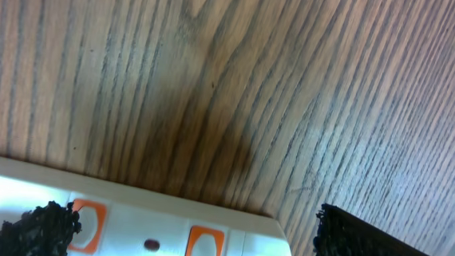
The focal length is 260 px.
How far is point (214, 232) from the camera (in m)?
0.116
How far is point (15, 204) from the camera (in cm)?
11.2
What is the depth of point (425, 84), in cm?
12.2
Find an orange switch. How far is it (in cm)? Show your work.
Location: (205, 242)
Endpoints: (187, 246), (221, 253)
Size in pixels = √((221 − 187)² + (253 − 246)²) = 35 px
Actual size ≈ 1.6 cm
Depth = focal length × actual size ÷ size in pixels = 260 × 1.6 ÷ 35 = 11.9 cm
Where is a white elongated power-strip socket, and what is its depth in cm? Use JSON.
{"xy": [150, 230], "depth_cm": 11.4}
